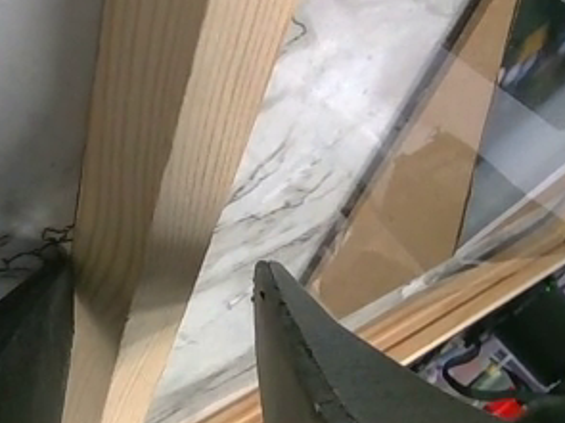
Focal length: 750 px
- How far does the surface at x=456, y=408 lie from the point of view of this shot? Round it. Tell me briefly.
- Relative to the camera, the surface at x=456, y=408 sits at a depth of 8 cm.
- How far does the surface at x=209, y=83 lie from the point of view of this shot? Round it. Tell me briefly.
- Relative to the camera, the surface at x=209, y=83 sits at a depth of 10 cm.
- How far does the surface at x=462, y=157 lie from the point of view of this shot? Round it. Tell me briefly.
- Relative to the camera, the surface at x=462, y=157 sits at a depth of 24 cm.
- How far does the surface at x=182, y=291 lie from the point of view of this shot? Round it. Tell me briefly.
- Relative to the camera, the surface at x=182, y=291 sits at a depth of 14 cm.
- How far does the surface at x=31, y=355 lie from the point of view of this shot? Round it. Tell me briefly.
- Relative to the camera, the surface at x=31, y=355 sits at a depth of 11 cm.
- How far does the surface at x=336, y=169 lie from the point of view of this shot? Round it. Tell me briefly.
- Relative to the camera, the surface at x=336, y=169 sits at a depth of 20 cm.
